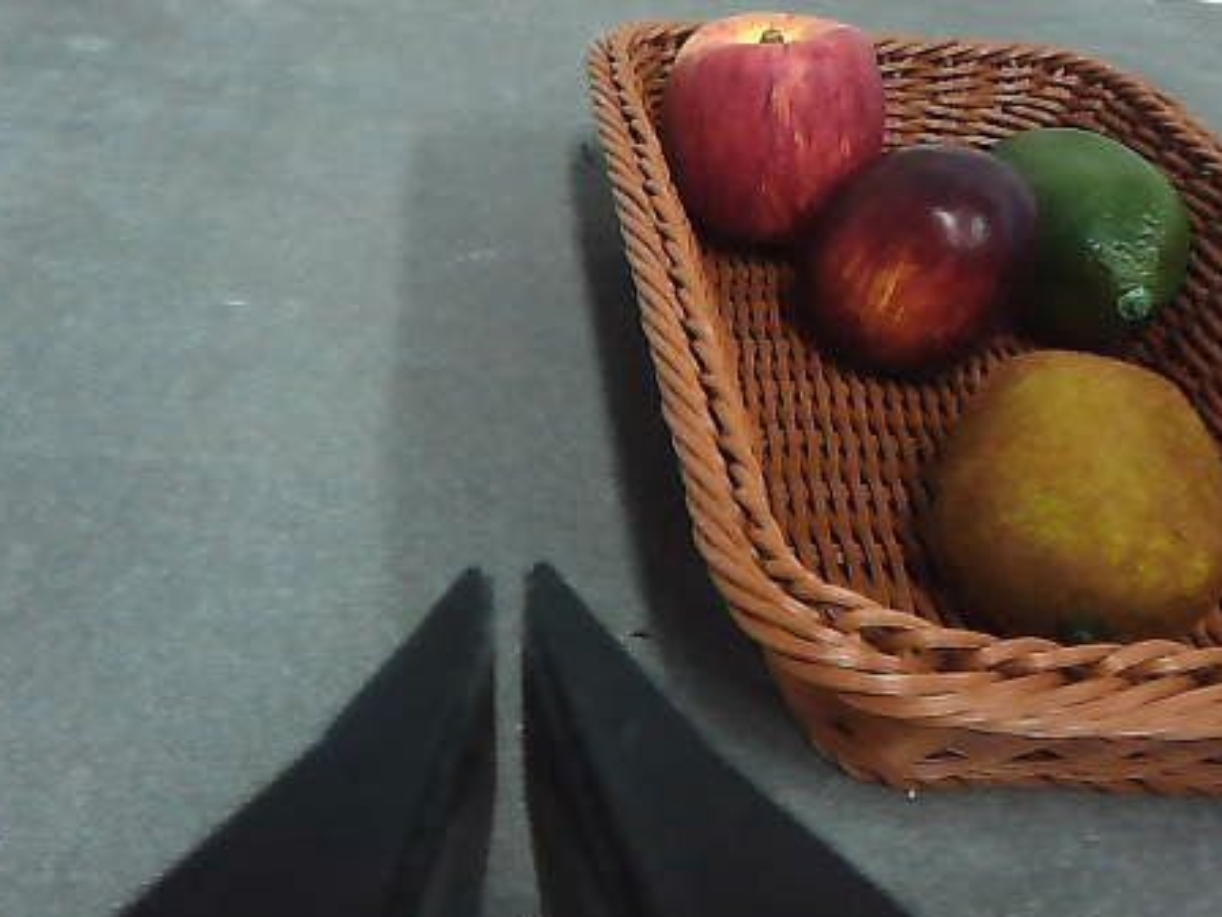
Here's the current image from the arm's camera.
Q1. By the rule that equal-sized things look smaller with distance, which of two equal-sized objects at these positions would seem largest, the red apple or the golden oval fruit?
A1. the golden oval fruit

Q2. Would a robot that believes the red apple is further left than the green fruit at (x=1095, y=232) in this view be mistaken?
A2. no

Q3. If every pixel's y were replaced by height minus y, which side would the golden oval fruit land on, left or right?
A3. right

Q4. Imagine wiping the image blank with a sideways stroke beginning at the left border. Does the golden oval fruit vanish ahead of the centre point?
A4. no

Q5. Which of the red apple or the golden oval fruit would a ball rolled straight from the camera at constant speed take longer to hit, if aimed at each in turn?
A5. the red apple

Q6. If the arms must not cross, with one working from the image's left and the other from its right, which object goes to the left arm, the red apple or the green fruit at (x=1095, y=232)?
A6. the red apple

